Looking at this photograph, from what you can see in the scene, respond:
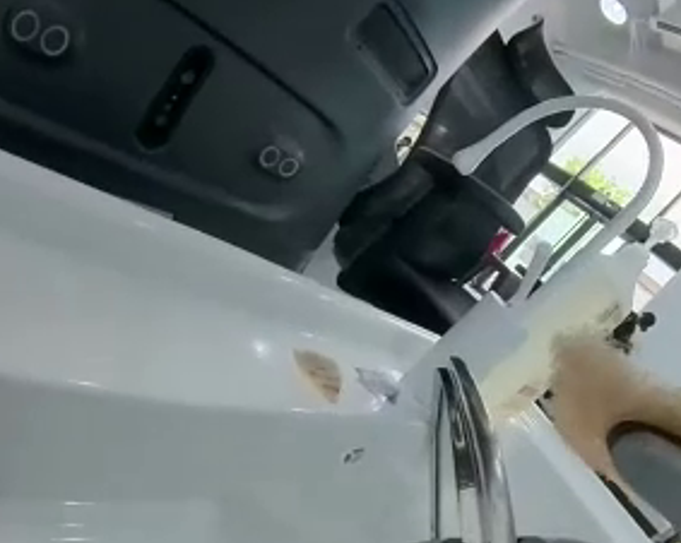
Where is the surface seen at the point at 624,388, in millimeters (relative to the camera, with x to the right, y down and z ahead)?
(109, 42, 106)

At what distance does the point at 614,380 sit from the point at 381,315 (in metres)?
0.227

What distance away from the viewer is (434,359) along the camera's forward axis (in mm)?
300

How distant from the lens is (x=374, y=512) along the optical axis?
293mm

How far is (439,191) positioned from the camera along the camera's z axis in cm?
59.1

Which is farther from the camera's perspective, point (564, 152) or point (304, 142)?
point (564, 152)

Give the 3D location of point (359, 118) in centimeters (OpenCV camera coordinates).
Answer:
(1.4, -16.7, 41.0)

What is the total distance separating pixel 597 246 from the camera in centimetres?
26.5

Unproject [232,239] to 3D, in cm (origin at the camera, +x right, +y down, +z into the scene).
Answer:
(-11.6, -3.6, 42.0)

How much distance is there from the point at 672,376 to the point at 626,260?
172.02 inches

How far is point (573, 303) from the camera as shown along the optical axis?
0.322 m

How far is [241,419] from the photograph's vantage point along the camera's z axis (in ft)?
0.609

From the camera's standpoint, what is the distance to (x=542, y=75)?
91.4cm

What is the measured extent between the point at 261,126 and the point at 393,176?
438 millimetres

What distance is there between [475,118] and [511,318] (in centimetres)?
76.1

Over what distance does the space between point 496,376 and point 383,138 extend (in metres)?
0.317

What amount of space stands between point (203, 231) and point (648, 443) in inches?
16.05

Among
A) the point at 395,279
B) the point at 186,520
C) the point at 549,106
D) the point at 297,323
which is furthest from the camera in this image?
the point at 395,279

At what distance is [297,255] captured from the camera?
512mm

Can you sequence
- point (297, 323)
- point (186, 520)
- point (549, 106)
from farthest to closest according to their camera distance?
point (549, 106), point (297, 323), point (186, 520)

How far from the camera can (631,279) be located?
31.2 cm

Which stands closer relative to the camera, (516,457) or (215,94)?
(215,94)

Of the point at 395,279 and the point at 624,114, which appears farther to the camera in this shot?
the point at 395,279
